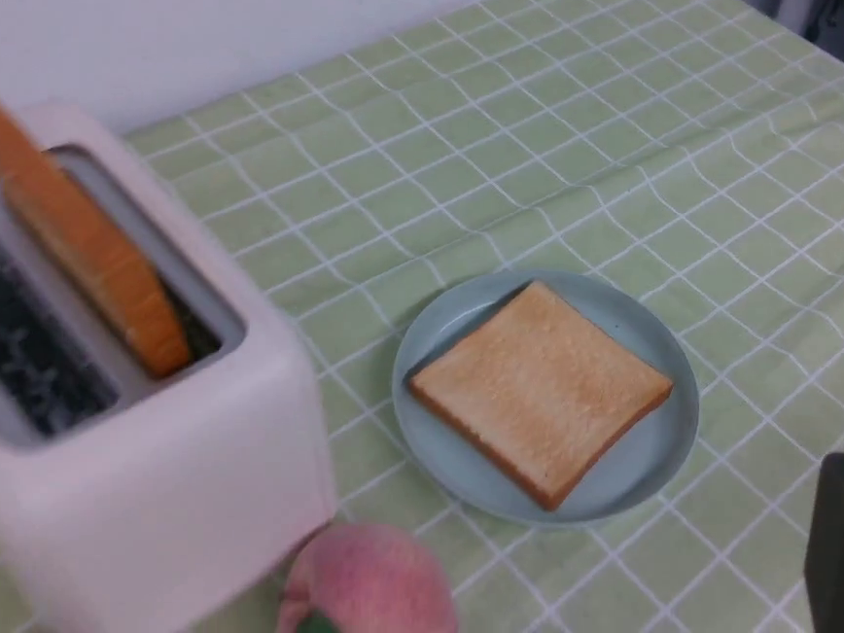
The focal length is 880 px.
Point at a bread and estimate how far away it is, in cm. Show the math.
Location: (541, 388)
Opposite edges: (475, 330), (609, 446)
Size in pixels = √((609 - 475)² + (446 - 330)²) = 177 px
Physical size ≈ 10.9 cm
Distance = focal length × physical size / size in pixels = 880 × 10.9 / 177 = 54.2 cm
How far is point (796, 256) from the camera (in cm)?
67.0
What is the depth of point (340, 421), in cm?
51.8
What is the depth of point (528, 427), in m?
0.51
